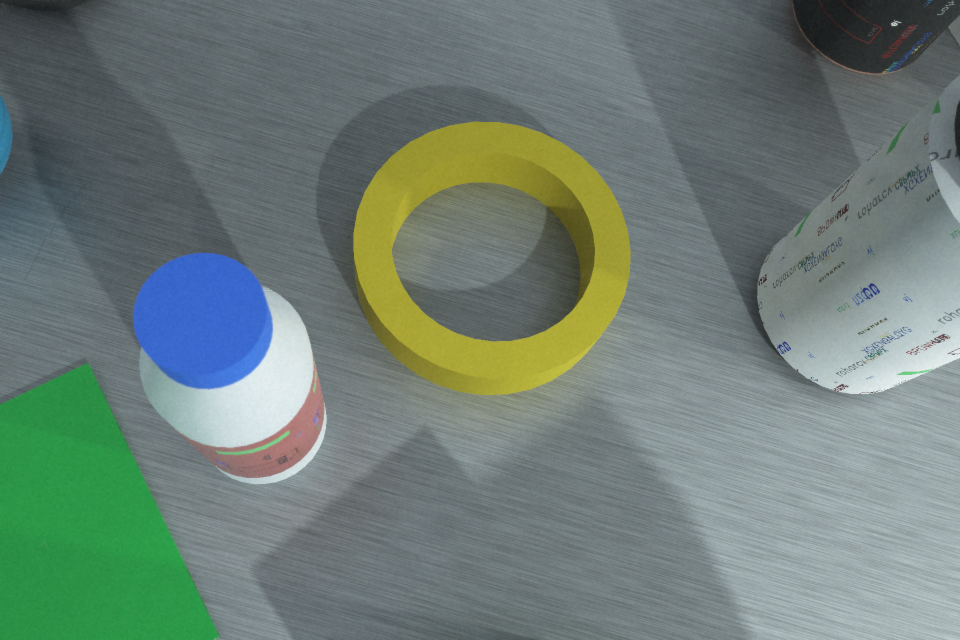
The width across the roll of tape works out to 10.2cm.
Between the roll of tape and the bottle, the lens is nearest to the bottle.
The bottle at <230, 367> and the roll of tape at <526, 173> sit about 17.6cm from each other.
